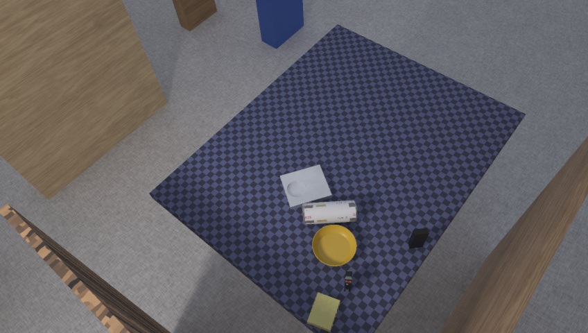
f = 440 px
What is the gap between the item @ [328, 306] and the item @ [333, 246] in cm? 6.6
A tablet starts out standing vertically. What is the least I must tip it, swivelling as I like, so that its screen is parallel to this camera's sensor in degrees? 57
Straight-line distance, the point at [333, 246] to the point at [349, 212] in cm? 9.1
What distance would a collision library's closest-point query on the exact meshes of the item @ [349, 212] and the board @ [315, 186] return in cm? 1.3
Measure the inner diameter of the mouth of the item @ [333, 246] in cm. 10.3
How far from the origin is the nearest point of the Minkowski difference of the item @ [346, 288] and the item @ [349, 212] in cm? 13.4
